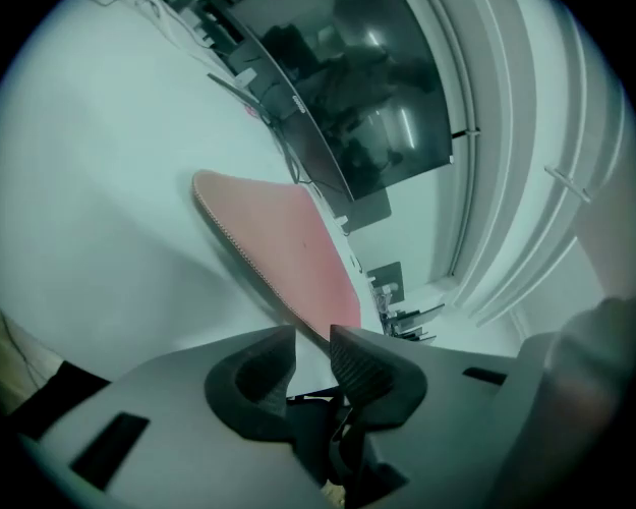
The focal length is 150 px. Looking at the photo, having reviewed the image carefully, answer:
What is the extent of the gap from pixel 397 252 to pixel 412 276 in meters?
0.67

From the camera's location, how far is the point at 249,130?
0.860ft

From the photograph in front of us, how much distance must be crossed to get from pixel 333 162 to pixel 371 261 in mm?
1211

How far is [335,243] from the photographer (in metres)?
0.57

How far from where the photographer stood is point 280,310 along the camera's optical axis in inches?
7.06

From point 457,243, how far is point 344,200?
65.00 inches

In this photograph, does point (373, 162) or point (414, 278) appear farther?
point (414, 278)

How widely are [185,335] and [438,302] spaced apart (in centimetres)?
305.2

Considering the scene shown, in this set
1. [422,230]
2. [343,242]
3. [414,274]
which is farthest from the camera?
[414,274]

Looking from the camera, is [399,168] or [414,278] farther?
[414,278]

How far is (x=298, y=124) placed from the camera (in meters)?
0.38

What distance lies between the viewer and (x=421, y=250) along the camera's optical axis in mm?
1423

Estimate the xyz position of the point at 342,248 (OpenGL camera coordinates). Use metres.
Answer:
(0.105, 0.024, -0.655)

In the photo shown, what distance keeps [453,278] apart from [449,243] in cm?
90.7

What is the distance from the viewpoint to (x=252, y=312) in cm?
14.5

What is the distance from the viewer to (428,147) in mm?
340

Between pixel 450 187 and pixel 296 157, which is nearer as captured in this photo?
pixel 296 157

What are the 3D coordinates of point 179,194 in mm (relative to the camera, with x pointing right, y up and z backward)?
(-124, 53, -105)

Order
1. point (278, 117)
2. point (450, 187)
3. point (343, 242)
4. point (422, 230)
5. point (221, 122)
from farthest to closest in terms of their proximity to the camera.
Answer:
point (422, 230), point (450, 187), point (343, 242), point (278, 117), point (221, 122)

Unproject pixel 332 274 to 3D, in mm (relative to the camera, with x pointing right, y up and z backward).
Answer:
(36, -50, -383)

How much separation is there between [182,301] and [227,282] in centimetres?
4.5

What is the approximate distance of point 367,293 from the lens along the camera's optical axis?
3.019 feet

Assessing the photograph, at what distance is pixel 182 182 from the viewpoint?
0.359 feet
